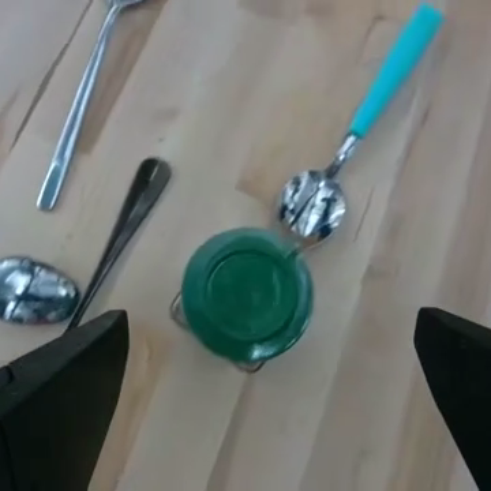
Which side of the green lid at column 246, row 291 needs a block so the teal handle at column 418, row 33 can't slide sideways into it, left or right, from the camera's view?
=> right
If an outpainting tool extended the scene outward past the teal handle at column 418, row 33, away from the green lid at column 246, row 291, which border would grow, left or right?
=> right
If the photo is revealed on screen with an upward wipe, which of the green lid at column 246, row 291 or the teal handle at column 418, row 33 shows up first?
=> the green lid
